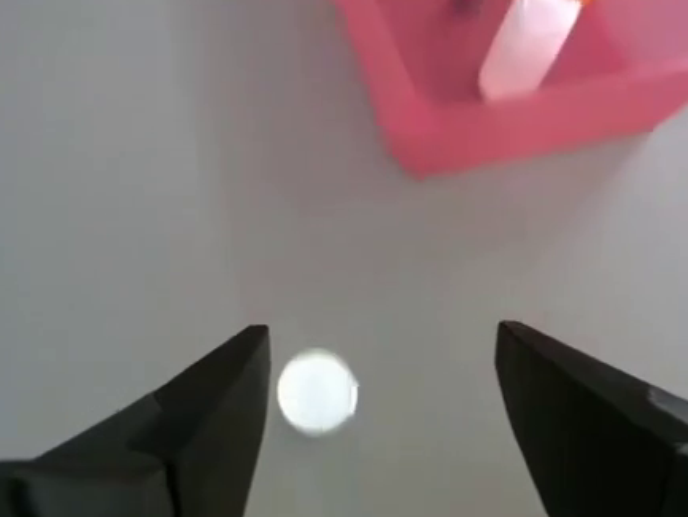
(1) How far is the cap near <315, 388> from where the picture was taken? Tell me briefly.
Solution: Maybe 0.171 m.
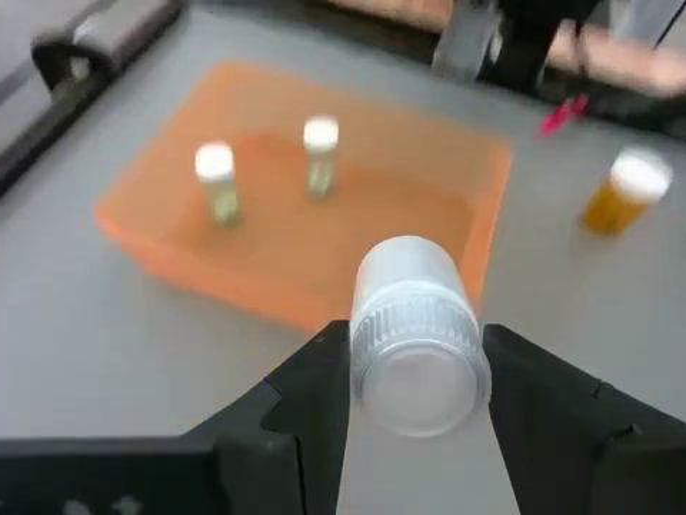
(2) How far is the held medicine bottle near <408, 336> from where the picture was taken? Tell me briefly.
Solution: Maybe 0.094 m.
